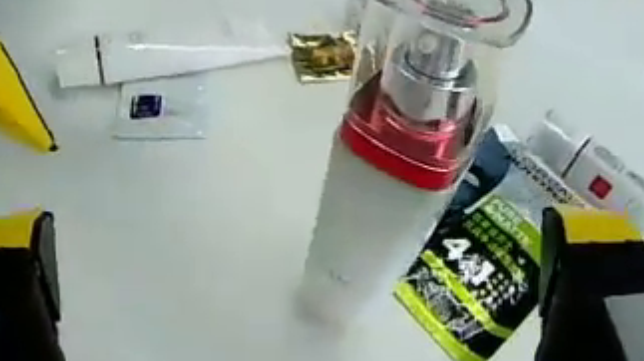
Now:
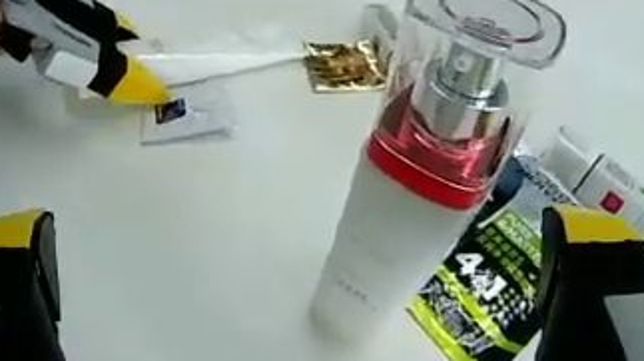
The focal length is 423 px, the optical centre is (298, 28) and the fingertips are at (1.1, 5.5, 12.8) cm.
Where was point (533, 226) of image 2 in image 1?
[521, 211]
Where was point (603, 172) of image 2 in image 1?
[590, 156]
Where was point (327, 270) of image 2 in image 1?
[311, 258]
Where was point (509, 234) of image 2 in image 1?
[496, 219]
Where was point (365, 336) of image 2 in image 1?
[349, 321]
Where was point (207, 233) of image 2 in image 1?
[194, 224]
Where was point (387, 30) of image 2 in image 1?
[362, 18]
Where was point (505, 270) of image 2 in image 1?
[493, 255]
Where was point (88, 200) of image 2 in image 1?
[78, 194]
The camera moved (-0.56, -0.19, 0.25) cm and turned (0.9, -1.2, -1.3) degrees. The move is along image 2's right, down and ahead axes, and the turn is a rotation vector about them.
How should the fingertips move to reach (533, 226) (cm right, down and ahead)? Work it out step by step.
Same point in image 1: (521, 211)
Lens distortion: too large to triangulate
Estimated depth ≈ 21.2 cm
Right of the camera ≈ 14.6 cm
Down from the camera ≈ 12.3 cm
From the fingertips = (right, down, depth) − fingertips = (14.6, 12.3, 21.2) − (1.1, 5.5, 12.8) = (13.5, 6.8, 8.4) cm
Would the fingertips close on that exact spot? no
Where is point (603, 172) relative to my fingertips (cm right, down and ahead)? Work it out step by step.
Same point in image 1: (590, 156)
Lens distortion: too large to triangulate
Estimated depth ≈ 22.3 cm
Right of the camera ≈ 21.0 cm
Down from the camera ≈ 9.9 cm
From the fingertips = (right, down, depth) − fingertips = (21.0, 9.9, 22.3) − (1.1, 5.5, 12.8) = (19.9, 4.4, 9.5) cm
Would the fingertips close on that exact spot? no
